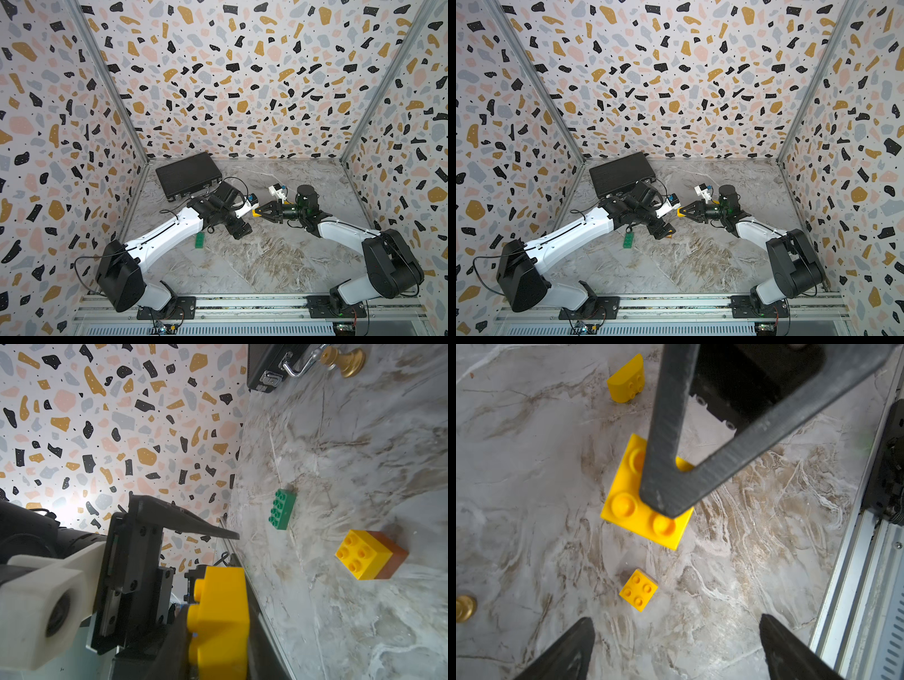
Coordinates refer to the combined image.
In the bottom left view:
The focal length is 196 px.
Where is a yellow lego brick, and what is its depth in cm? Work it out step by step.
Pixel: (222, 620)
Edges: (186, 623), (250, 623)
Size in pixels = 250 - 186 = 64 px
Actual size ≈ 2.3 cm
Depth = focal length · actual size / size in pixels = 196 · 2.3 / 64 = 7.0 cm
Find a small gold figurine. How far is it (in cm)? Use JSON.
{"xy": [341, 361], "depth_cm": 23.5}
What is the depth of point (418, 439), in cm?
17.6
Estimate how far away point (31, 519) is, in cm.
15.9
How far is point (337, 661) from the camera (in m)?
0.24
